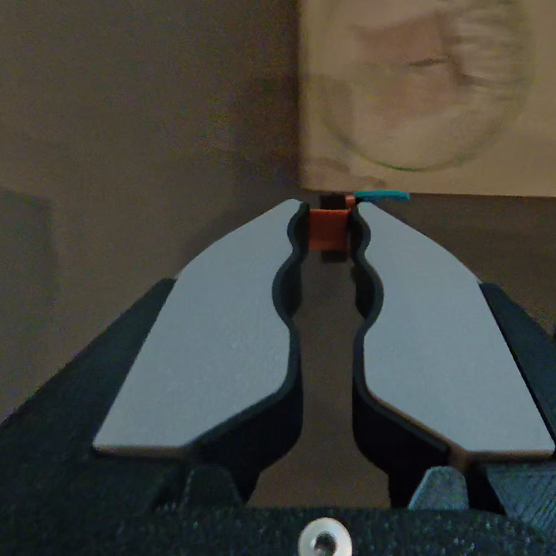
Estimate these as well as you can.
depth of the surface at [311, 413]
Roughly 19.4 cm.

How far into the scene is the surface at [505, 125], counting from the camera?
Close to 16.5 cm.

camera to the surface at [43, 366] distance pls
Looks like 21.0 cm.

